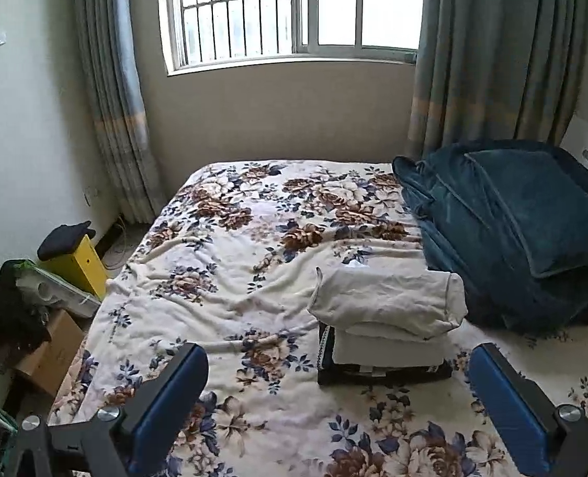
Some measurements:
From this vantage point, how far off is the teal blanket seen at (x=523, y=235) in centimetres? Roughly 62.1 cm.
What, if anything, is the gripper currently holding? Nothing
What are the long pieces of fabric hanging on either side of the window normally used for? Blocking light and providing privacy
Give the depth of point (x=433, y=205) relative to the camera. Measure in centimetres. Depth: 90.6 cm.
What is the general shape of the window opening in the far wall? The window opening is rectangular.
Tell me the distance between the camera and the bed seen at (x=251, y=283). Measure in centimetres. Somewhere near 82.2 cm.
